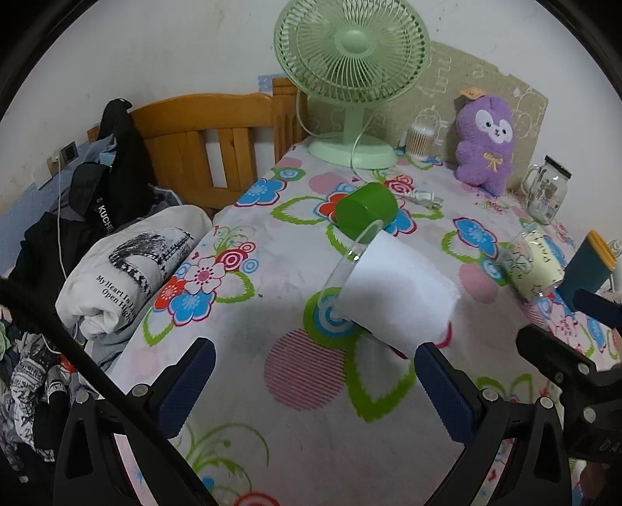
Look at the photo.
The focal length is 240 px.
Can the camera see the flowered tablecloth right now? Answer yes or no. yes
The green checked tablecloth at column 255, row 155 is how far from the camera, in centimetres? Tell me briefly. I don't see any green checked tablecloth in this image.
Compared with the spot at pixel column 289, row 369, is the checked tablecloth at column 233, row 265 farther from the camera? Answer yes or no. I can't find the checked tablecloth in this picture.
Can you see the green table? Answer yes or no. no
